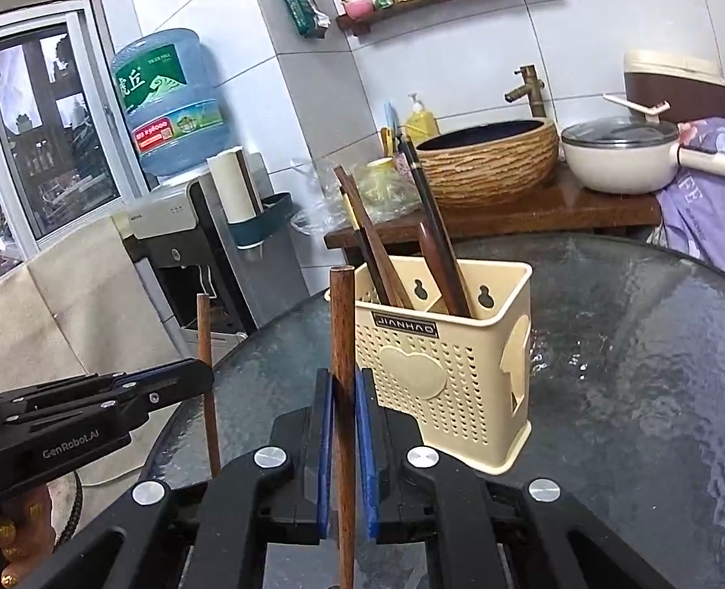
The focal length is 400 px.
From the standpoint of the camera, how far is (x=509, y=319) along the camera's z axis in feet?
0.73

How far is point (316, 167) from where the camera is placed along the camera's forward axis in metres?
0.98

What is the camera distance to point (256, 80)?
897 mm

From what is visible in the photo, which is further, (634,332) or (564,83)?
(564,83)

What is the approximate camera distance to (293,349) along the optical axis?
555 mm

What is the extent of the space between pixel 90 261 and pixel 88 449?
1.03 meters

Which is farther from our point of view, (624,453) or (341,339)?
(624,453)

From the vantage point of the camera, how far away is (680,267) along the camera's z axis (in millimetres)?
421

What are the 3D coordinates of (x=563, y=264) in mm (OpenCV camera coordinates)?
(302, -42, 538)

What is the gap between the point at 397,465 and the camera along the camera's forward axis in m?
0.08

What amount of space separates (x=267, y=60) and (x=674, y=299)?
0.99 meters

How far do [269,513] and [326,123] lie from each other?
108.0 centimetres

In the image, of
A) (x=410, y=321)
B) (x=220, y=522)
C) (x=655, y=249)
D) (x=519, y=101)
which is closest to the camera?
(x=220, y=522)

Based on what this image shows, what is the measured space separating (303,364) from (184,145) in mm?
686

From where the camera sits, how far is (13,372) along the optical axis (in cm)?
68.7

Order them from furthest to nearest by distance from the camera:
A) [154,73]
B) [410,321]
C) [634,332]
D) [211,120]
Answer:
[211,120]
[154,73]
[634,332]
[410,321]

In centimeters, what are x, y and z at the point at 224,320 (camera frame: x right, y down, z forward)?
(-39.7, 7.7, 109.2)

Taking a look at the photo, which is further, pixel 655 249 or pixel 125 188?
pixel 125 188

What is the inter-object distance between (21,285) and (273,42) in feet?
2.93

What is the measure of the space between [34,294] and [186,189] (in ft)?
1.65

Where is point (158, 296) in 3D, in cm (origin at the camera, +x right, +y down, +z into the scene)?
(-61.6, 1.2, 108.9)

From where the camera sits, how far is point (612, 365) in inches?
13.32

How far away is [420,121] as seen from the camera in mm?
1108
